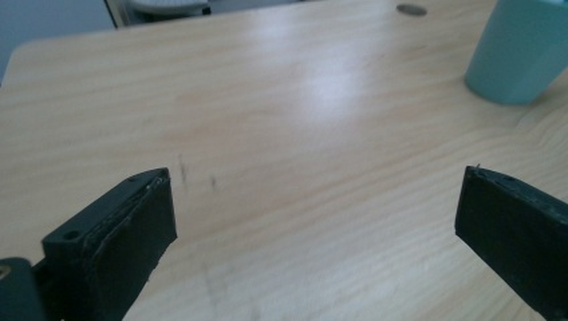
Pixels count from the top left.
The camera is separated from pixel <551, 166> by 0.251 metres.
The distance from the camera to pixel <339, 91> is 0.312 metres.
The distance of pixel <551, 166> from pixel <375, 179> is about 0.159 metres.
From where the picture was taken, pixel <180, 274> is about 0.181 metres away.
The vector from pixel <180, 274> to pixel <338, 153> has a length of 0.154 metres.
